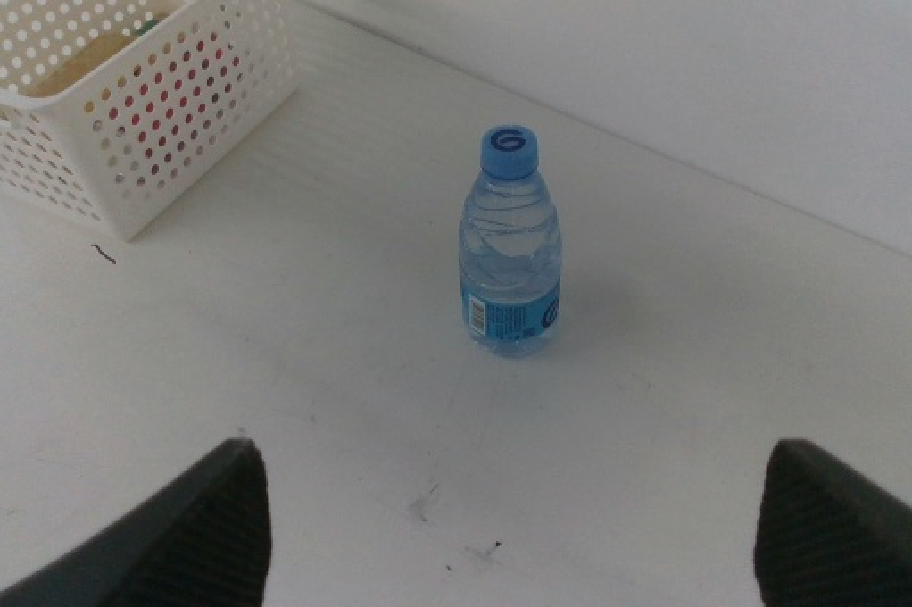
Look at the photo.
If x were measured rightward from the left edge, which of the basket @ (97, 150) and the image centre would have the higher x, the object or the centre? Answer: the centre
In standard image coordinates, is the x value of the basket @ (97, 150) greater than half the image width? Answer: no
